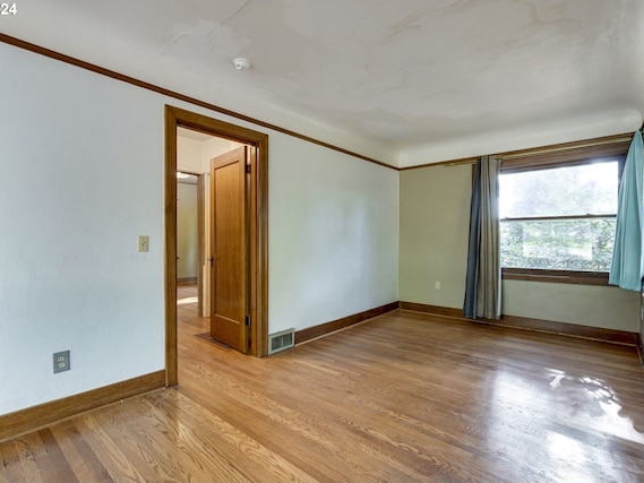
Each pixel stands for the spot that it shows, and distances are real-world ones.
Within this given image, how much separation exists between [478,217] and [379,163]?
1552mm

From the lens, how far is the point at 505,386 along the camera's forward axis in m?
2.64

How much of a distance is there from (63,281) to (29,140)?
2.80 feet

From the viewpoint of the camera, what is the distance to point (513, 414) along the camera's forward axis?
7.27 feet

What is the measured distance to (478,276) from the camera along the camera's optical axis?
4.43m

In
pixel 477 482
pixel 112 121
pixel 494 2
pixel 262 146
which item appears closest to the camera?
pixel 477 482

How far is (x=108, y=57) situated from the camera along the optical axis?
230cm

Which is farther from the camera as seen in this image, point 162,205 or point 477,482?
point 162,205

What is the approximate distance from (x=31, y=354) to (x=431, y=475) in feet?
7.69

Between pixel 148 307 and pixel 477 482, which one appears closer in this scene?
pixel 477 482

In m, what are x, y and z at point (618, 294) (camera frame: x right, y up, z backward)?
(3.27, -0.59, -3.69)

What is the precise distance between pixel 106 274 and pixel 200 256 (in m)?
2.75

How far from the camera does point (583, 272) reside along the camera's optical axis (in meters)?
3.91

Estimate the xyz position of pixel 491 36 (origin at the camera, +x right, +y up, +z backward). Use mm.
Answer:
(1125, 1356, -2225)

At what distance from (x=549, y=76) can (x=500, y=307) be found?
9.09 feet

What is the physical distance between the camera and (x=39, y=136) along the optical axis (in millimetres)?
2040

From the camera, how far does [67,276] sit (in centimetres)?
215

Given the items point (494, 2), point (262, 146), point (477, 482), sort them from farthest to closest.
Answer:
point (262, 146) > point (494, 2) > point (477, 482)

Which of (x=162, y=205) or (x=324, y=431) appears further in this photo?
(x=162, y=205)

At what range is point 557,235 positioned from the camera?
4.08 m

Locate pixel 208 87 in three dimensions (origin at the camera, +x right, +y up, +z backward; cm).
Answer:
(-94, 128, -284)

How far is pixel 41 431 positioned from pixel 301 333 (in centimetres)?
224

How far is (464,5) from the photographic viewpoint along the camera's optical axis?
1928 millimetres
